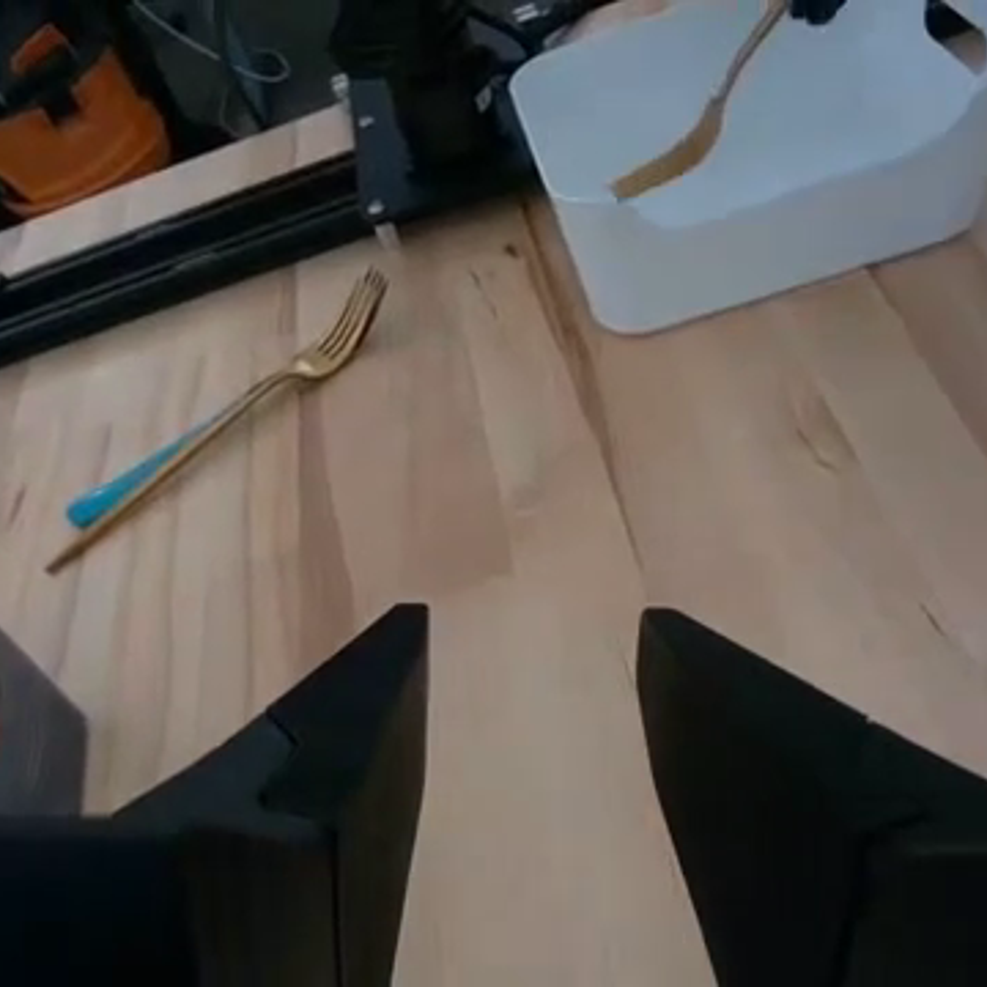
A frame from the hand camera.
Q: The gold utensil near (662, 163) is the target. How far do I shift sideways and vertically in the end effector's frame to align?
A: The gripper should go 2.6 inches to the right and 2.4 inches up.
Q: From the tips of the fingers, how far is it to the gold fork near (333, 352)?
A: Looks like 15.0 inches.
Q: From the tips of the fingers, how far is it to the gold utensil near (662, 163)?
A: Looks like 11.7 inches.
